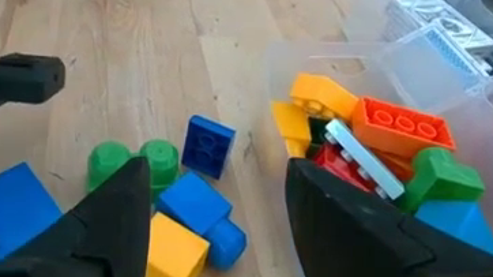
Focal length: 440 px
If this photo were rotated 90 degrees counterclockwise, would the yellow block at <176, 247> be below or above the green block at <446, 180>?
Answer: Below.
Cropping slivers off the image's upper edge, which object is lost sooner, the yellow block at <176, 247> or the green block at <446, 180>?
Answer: The green block.
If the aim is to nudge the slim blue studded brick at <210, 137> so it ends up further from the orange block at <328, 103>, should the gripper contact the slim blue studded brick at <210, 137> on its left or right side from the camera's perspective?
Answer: Right.
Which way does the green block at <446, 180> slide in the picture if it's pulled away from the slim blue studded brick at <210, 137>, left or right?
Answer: Right.
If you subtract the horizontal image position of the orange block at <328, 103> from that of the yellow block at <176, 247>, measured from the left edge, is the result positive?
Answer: No.
